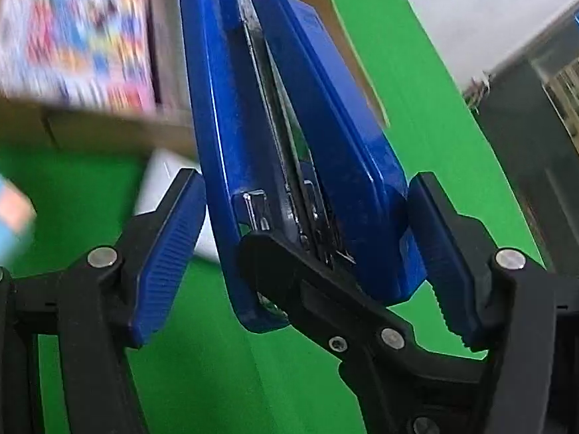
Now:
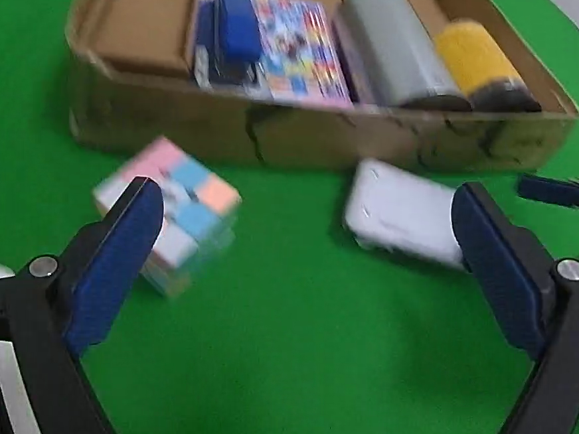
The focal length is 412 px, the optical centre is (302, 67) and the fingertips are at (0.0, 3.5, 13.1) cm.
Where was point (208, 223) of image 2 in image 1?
[5, 240]
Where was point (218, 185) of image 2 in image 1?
[13, 196]
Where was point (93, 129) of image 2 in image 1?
out of view
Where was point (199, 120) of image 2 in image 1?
out of view
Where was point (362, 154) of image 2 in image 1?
[157, 144]
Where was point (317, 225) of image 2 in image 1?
[111, 221]
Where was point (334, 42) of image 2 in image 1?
[146, 13]
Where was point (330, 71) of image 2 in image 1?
[136, 48]
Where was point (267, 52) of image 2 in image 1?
[75, 20]
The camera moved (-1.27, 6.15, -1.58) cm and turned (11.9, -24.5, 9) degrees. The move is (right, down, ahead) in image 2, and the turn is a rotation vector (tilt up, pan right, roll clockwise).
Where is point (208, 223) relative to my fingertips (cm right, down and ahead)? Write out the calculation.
Match in image 1: (5, 240)
Lens distortion: too large to triangulate
Depth ≈ 19.5 cm
Right of the camera ≈ -4.8 cm
Down from the camera ≈ 8.0 cm
Offset = (right, down, depth) - fingertips = (-4.8, 8.0, 19.5) - (0.0, 3.5, 13.1) = (-4.8, 4.5, 6.4) cm
Between the fingers? no
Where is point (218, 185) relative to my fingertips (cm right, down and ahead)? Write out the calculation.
Match in image 1: (13, 196)
Lens distortion: too large to triangulate
Depth ≈ 21.4 cm
Right of the camera ≈ -4.5 cm
Down from the camera ≈ 6.4 cm
Offset = (right, down, depth) - fingertips = (-4.5, 6.4, 21.4) - (0.0, 3.5, 13.1) = (-4.5, 2.9, 8.3) cm
Between the fingers? no
